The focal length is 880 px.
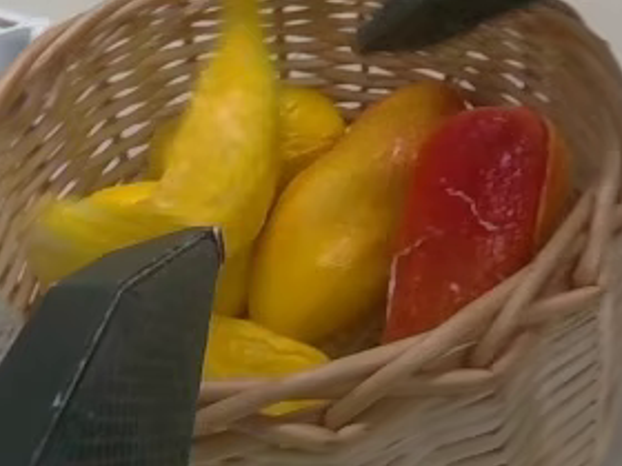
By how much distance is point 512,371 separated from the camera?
175mm

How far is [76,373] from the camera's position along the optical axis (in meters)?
0.07

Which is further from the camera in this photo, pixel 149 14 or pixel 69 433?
pixel 149 14

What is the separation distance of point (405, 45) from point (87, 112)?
0.474ft

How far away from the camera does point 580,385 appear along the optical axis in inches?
8.09

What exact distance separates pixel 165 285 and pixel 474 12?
114 mm

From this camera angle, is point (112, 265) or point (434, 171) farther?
point (434, 171)

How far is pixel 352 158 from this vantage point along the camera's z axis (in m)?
0.30

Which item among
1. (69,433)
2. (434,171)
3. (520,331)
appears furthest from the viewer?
(434,171)

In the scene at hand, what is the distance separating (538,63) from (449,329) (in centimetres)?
13.9

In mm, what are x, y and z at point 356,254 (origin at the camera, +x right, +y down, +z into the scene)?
(15, 6, 277)

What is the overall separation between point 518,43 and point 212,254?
0.21 metres

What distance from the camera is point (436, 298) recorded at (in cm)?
23.1

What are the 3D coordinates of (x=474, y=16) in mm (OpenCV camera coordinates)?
(34, -46, 180)

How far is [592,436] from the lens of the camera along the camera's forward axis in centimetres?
22.9

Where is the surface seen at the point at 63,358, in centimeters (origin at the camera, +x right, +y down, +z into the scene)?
(-1.9, 1.0, 7.0)

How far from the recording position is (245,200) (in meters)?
0.28

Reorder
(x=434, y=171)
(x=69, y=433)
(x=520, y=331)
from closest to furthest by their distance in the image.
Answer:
1. (x=69, y=433)
2. (x=520, y=331)
3. (x=434, y=171)

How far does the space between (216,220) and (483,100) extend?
4.22 inches

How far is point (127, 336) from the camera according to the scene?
0.08 m

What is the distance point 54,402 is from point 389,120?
0.25 m

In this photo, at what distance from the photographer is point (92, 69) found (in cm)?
29.8
